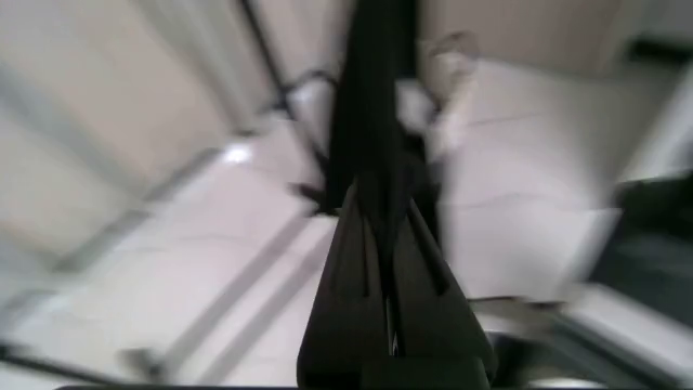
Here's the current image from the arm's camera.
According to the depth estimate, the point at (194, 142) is 145 cm from the camera.
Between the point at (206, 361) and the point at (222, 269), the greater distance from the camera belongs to the point at (222, 269).
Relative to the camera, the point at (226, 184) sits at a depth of 140 cm.
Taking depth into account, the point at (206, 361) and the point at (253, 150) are 84 cm apart.
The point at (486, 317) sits 67 cm from the camera.
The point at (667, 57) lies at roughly 131 cm from the camera.
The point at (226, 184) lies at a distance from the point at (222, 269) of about 38 cm.
